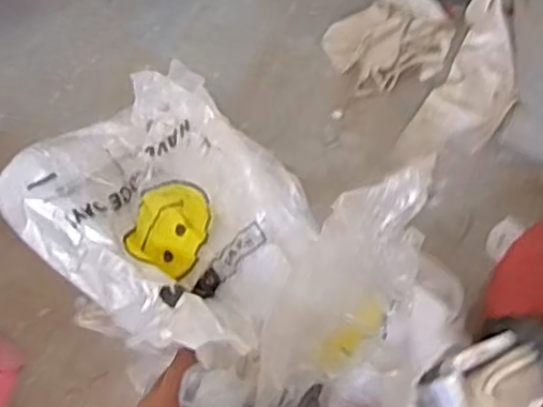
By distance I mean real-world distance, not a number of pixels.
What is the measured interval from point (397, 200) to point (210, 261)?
17.4cm

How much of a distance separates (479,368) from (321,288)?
82.0 cm

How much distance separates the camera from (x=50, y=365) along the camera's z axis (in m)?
1.546

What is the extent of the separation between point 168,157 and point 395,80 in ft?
3.960

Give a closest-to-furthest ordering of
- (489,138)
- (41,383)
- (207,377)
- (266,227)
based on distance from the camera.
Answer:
(207,377) → (266,227) → (41,383) → (489,138)

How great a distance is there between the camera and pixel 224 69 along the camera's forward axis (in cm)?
174.7

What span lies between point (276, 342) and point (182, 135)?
21.9cm

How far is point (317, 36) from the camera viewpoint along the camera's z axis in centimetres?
177.7

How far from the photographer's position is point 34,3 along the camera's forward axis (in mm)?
1755

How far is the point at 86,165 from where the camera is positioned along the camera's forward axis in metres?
0.652

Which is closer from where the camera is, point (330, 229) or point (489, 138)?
point (330, 229)

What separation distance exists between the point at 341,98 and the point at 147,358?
1.200 metres

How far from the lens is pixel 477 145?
1.698 metres

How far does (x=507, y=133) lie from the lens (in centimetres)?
169.5

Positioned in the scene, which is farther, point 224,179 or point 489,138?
point 489,138

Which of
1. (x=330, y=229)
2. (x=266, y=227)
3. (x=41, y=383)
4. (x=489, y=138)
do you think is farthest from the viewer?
(x=489, y=138)

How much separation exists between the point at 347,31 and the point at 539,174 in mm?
563

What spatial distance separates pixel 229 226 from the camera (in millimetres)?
584

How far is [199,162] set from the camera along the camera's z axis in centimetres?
62.0

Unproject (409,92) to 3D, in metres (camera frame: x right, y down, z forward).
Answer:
(0.334, -0.270, 1.730)

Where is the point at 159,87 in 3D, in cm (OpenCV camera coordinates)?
(-10.7, -11.0, 65.7)

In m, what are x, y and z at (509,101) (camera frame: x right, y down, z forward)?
(0.573, -0.248, 1.737)

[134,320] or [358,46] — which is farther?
[358,46]
